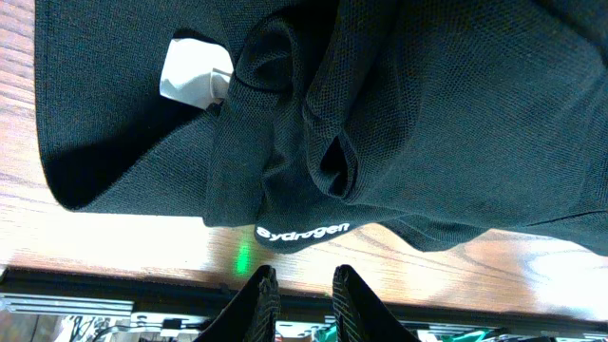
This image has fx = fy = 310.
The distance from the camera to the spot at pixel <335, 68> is 95 millimetres.
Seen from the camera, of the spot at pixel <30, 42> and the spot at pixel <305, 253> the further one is the spot at pixel <305, 253>.
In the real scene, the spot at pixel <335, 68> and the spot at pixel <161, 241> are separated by 206 millimetres, point to point.
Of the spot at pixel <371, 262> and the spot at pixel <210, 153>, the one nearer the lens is the spot at pixel <210, 153>.
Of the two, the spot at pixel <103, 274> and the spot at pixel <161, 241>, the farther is the spot at pixel <103, 274>.
